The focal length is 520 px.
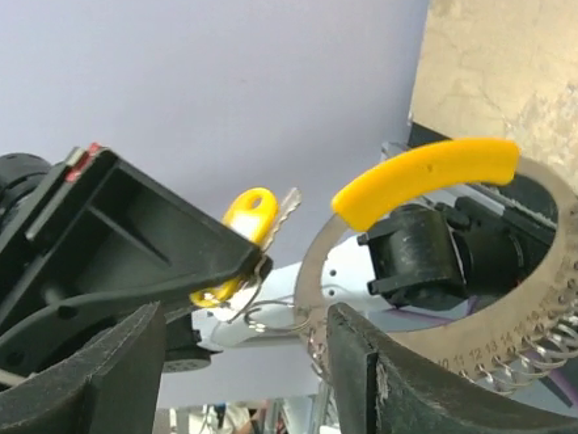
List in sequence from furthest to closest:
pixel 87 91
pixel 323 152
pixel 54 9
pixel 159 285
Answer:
pixel 323 152
pixel 87 91
pixel 54 9
pixel 159 285

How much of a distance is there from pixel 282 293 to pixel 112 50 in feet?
1.185

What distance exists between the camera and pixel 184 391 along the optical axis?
3.116 ft

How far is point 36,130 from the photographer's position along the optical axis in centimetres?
61.9

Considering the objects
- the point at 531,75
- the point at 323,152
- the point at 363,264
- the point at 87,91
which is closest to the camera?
the point at 363,264

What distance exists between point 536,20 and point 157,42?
0.404 metres

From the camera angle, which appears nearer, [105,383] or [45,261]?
[105,383]

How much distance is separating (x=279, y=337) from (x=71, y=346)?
1.905ft

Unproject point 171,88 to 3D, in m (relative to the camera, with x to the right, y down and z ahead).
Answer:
(-0.149, -0.160, 0.649)

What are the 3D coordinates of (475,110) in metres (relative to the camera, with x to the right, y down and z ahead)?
(0.201, -0.114, 0.585)

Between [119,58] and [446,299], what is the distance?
460mm

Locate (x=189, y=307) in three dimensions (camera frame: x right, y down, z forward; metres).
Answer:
(-0.038, 0.034, 0.191)

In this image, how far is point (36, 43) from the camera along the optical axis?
23.10 inches

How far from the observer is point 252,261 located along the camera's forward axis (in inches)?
6.94

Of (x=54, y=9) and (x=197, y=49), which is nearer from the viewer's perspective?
(x=54, y=9)

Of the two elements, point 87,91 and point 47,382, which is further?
point 87,91

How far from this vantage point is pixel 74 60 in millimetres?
605

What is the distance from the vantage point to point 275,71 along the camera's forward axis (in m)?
0.677

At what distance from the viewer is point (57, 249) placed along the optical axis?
0.671ft

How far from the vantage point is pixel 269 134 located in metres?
0.707

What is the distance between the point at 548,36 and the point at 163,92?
41.9cm

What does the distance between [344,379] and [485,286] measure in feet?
1.307

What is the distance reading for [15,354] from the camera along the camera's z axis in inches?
7.85
